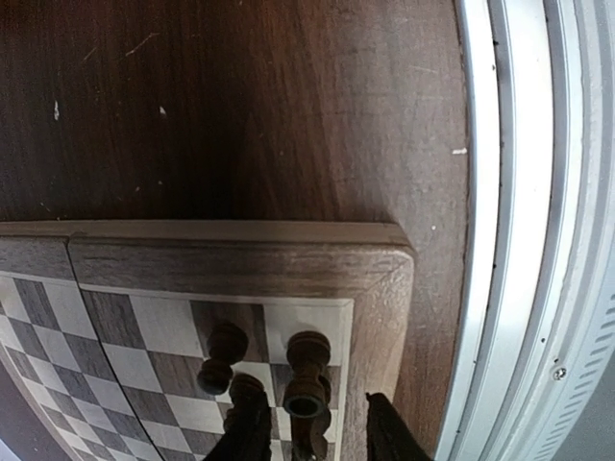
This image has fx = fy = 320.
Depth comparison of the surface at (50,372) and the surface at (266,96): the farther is the surface at (50,372).
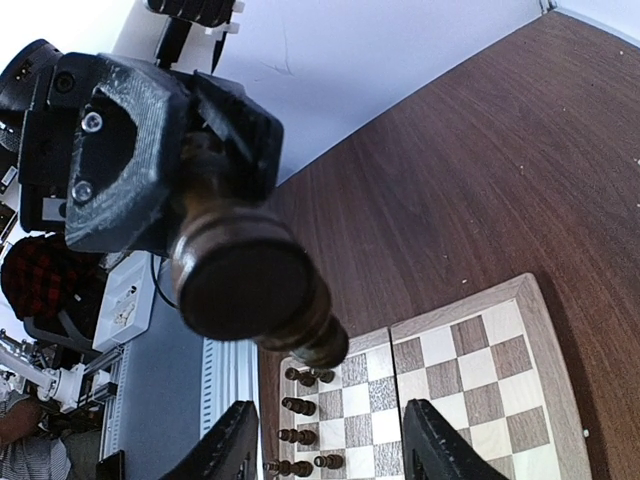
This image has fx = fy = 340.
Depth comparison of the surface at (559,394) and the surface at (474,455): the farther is the surface at (559,394).
